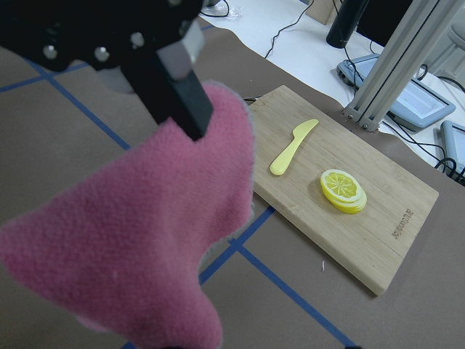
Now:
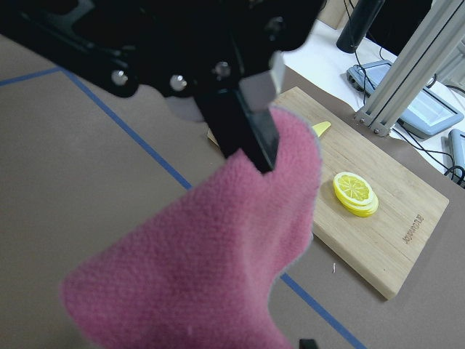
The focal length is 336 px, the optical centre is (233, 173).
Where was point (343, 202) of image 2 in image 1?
[330, 200]
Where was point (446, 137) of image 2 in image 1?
[438, 128]
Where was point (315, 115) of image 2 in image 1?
[303, 113]
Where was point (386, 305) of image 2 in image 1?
[375, 301]
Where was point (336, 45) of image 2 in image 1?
[326, 41]
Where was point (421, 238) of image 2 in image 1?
[411, 233]
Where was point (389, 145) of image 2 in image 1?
[377, 140]
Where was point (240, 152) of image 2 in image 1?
moved
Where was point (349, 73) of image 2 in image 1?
[339, 68]
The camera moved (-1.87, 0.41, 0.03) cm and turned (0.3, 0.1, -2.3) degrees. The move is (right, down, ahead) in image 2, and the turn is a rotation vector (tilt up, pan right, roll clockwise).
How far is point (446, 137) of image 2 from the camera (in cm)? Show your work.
Same point in image 1: (438, 128)
Lens distortion: small
Without the rotation = (438, 128) rotated by (-0.3, -0.1, 2.3) degrees = (439, 138)
Shift in x = 439 - 446 = -7 px, too small to triangulate
Depth ≈ 90.2 cm
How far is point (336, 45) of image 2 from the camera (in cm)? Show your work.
Same point in image 1: (326, 41)
Lens distortion: small
Without the rotation = (326, 41) rotated by (-0.3, -0.1, 2.3) degrees = (330, 47)
Shift in x = 330 - 336 = -6 px, too small to triangulate
Depth ≈ 113.8 cm
